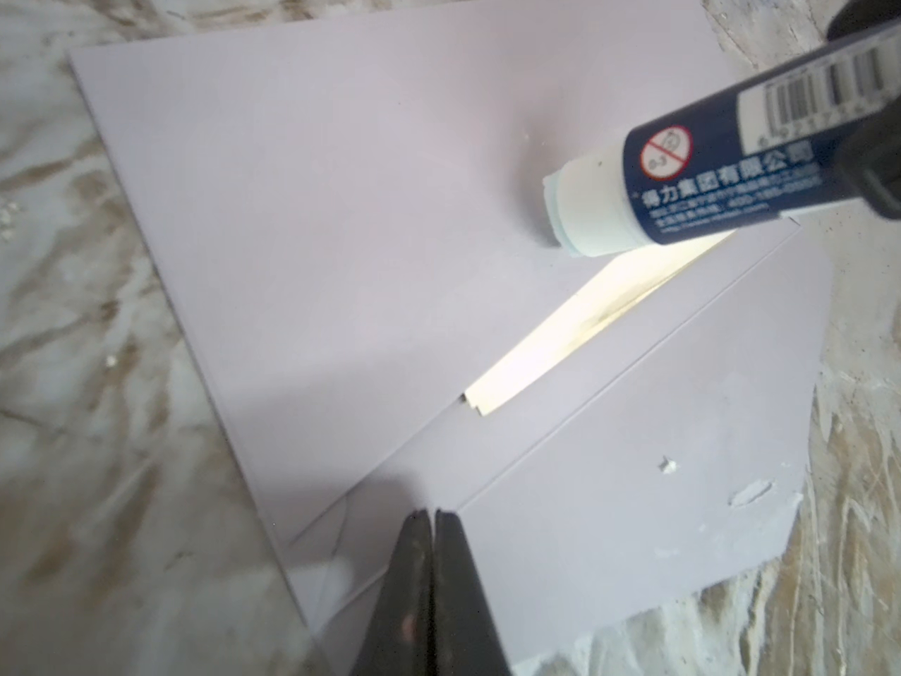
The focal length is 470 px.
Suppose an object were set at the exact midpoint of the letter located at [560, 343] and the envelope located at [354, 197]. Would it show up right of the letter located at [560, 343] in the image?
No

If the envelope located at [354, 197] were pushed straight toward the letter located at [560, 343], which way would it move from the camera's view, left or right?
Right

